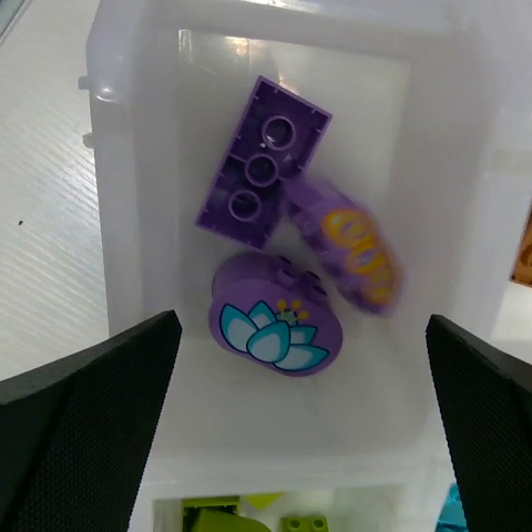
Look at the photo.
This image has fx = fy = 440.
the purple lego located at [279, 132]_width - 3 cm
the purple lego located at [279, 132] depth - 17 cm
